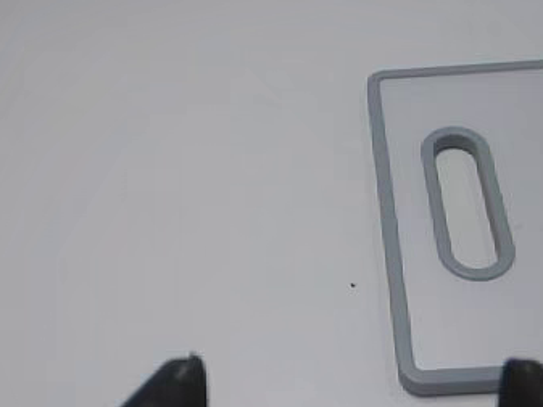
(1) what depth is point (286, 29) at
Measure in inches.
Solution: 22.3 in.
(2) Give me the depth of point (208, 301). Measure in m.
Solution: Somewhere near 0.421 m.
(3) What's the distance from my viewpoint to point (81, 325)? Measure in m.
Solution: Somewhere near 0.421 m.
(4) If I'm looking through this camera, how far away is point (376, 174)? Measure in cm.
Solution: Maybe 46.4 cm.
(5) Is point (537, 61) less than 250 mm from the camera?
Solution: nope
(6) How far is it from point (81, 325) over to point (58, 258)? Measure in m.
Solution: Looks like 0.050 m.
